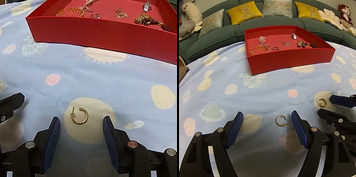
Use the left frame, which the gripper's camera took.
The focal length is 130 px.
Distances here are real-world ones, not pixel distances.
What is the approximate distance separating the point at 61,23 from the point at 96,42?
0.055 m

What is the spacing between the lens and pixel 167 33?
0.132 m

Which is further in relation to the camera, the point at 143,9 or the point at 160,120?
the point at 143,9

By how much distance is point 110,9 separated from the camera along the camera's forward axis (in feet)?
0.857

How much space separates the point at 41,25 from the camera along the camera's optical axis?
17.3 centimetres

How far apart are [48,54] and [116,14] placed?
0.169 m

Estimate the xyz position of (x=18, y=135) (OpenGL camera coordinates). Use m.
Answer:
(-0.076, -0.052, -0.124)

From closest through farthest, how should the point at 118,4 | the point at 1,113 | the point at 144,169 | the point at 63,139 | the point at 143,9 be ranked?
the point at 144,169 → the point at 1,113 → the point at 63,139 → the point at 143,9 → the point at 118,4

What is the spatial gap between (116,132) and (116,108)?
0.044m

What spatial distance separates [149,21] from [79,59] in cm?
17.0

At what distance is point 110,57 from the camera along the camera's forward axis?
6.95 inches

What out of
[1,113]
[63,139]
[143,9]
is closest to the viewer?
[1,113]

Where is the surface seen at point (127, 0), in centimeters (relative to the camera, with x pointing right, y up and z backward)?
(11.1, 23.7, -29.3)

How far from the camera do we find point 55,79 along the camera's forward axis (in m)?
0.163

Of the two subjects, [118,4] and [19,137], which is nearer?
[19,137]

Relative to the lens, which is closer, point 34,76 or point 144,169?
point 144,169

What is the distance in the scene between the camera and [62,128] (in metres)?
0.129

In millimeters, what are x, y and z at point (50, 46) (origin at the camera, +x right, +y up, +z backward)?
(-60, 66, -198)

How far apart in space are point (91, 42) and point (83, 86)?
2.72 inches

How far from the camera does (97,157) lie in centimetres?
11.2

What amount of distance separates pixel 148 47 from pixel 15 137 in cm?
19.7

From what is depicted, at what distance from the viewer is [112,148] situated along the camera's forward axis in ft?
0.288

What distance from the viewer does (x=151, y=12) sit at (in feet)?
0.841
